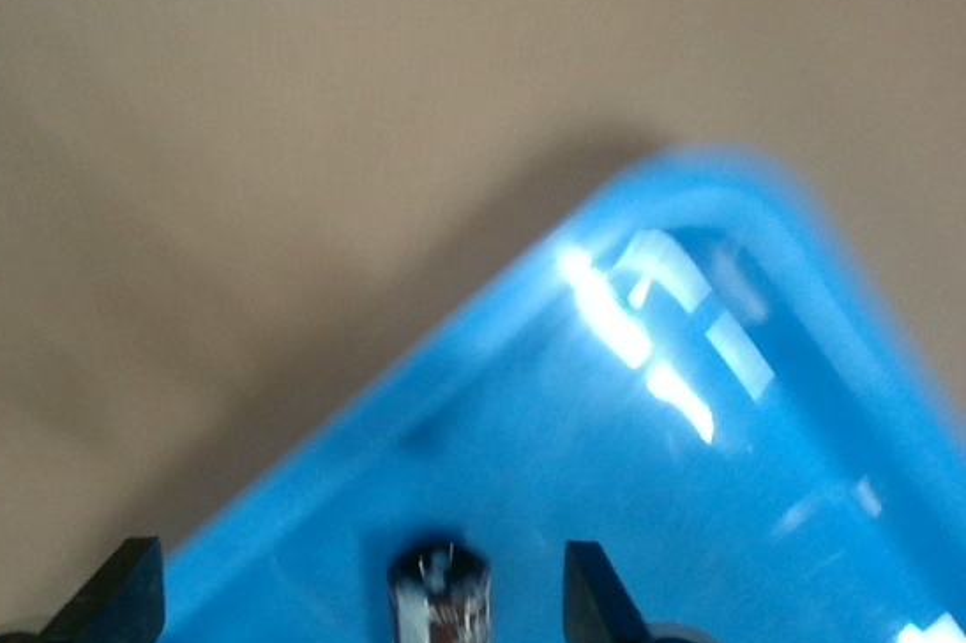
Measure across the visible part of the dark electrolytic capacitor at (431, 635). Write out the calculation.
Real span: about 3.0 cm
Edges: (392, 637), (491, 634)
Apparent span = sqrt((491 - 392)^2 + (637 - 634)^2) = 99 px
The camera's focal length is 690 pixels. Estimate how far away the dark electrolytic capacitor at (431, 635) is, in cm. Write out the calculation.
Distance = focal length * real span / apparent span = 690 * 3.0 / 99 = 20.9 cm
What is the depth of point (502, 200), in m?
0.190
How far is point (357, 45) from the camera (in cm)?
17.8
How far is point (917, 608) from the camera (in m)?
0.228
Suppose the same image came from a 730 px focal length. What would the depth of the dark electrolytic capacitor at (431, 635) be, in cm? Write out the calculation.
Distance = focal length * real span / apparent span = 730 * 3.0 / 99 = 22.1 cm
